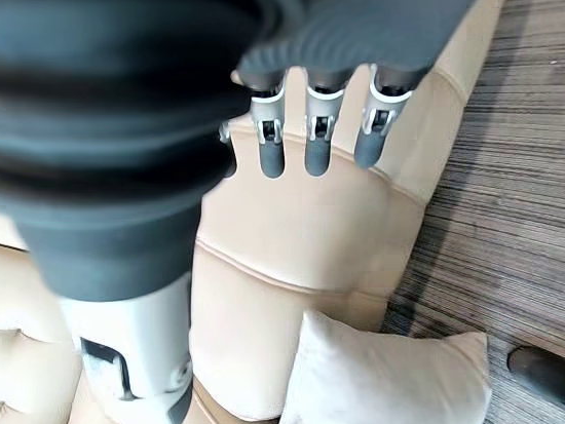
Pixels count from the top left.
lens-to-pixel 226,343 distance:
0.411 metres
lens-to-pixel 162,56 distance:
0.048 metres
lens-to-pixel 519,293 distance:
0.577 metres
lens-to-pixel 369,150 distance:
0.181 metres
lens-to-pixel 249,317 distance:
0.407 metres
